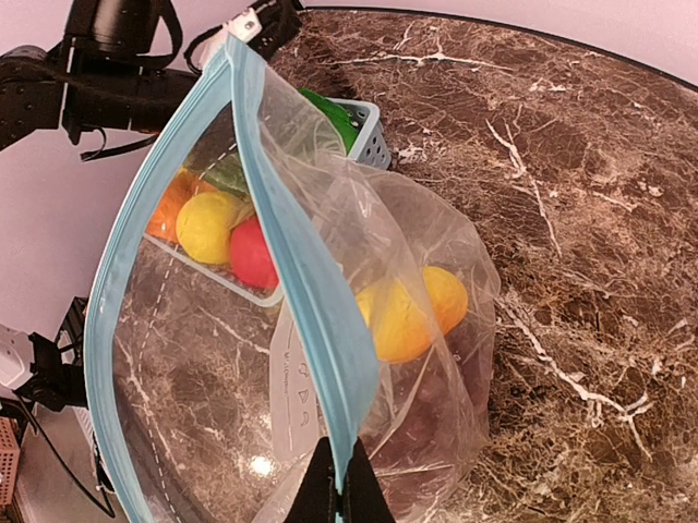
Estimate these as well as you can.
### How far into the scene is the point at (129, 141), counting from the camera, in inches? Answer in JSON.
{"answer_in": 21.7}

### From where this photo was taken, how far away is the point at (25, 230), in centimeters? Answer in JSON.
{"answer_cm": 47.2}

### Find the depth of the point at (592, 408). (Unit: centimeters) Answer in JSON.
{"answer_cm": 23.7}

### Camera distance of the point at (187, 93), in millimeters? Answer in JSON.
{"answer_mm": 256}

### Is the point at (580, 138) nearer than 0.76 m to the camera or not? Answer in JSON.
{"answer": true}

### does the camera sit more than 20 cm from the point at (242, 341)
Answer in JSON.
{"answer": true}

